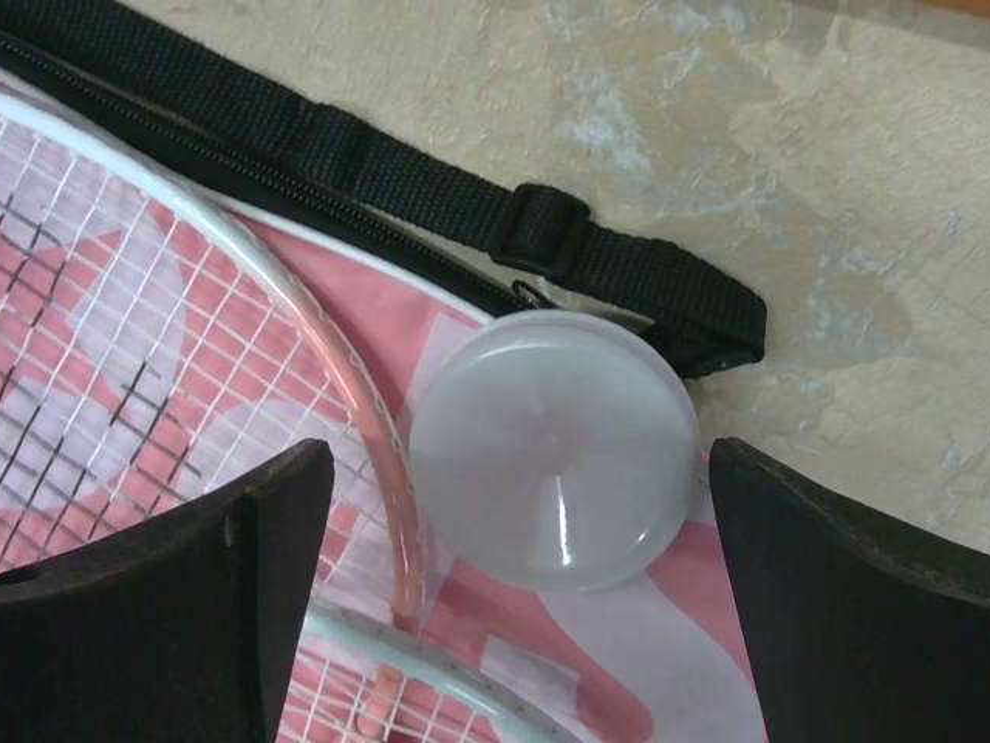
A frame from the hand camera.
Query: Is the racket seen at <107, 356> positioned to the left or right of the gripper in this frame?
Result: left
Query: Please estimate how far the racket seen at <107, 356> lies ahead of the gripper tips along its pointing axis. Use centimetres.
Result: approx. 2.7 centimetres
